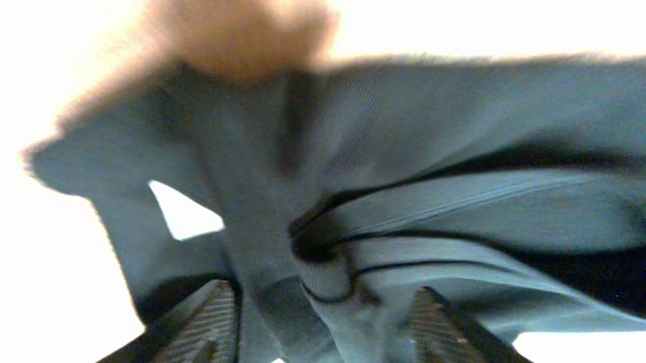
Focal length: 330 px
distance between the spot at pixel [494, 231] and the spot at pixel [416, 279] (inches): 1.3
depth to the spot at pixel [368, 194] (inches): 4.3
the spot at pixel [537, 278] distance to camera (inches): 4.8
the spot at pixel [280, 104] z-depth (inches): 3.7
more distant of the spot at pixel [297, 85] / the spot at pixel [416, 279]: spot at pixel [416, 279]
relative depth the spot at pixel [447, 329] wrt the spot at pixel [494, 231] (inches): -2.0
